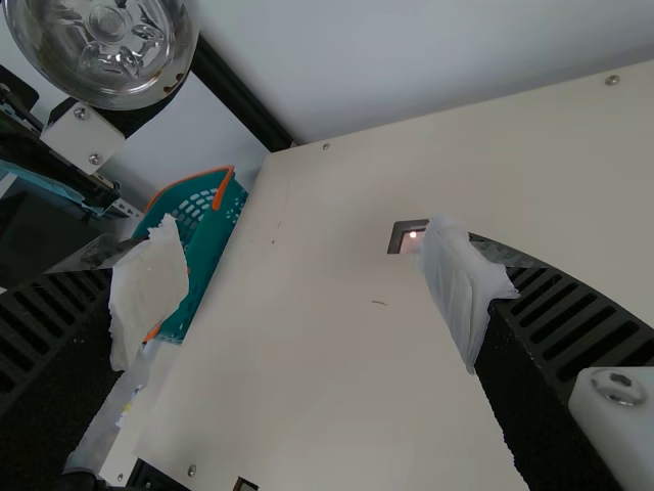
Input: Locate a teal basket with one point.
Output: x=208, y=271
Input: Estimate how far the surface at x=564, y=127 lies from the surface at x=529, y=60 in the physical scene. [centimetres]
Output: 13.3
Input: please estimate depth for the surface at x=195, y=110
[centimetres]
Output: 88.9
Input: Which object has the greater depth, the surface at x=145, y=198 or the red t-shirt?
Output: No red t-shirt in view.
